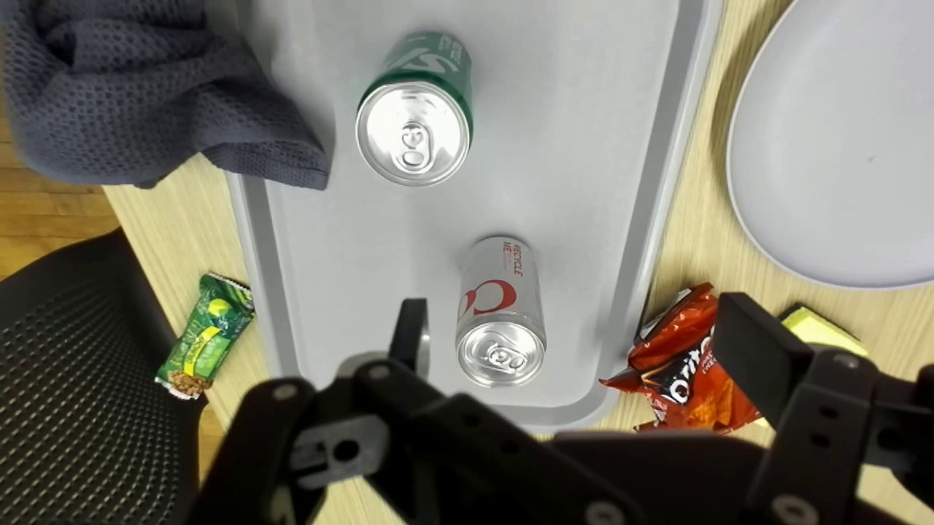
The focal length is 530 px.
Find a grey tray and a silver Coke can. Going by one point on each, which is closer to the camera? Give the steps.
Grey tray: at (349, 240), depth ≈ 40.6 cm
Silver Coke can: at (503, 314), depth ≈ 31.6 cm
Depths: 31.6 < 40.6
Answer: silver Coke can
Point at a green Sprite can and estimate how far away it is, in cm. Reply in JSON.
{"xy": [416, 109], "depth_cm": 24.4}
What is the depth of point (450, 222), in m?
0.395
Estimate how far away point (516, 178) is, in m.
0.375
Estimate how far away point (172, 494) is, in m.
0.737
